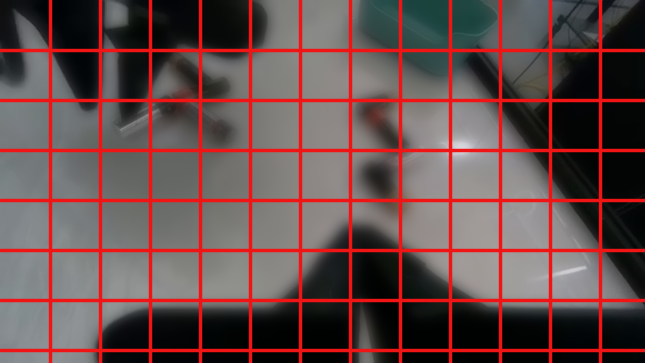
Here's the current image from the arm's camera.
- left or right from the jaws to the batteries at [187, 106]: left
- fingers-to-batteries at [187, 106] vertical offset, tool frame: up by 2.1 centimetres
